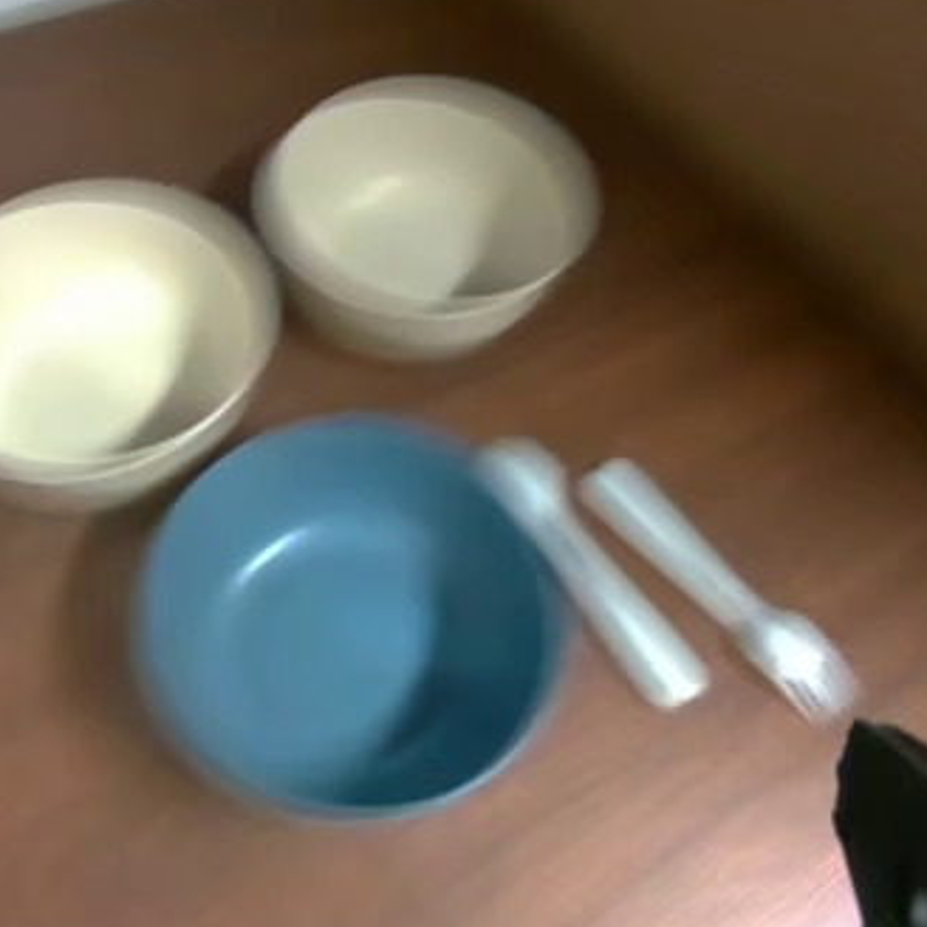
<question>What's the approach distance from the fingertips to the cream bowl at (89, 317)? No need to be exact.</question>
<answer>around 415 millimeters</answer>
<question>The cream bowl at (89, 317) is on the left or the right of the end effector?</question>
<answer>left</answer>
<question>What's the distance from the claw tips to the fork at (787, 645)? No need to be exact.</question>
<answer>around 391 millimeters</answer>
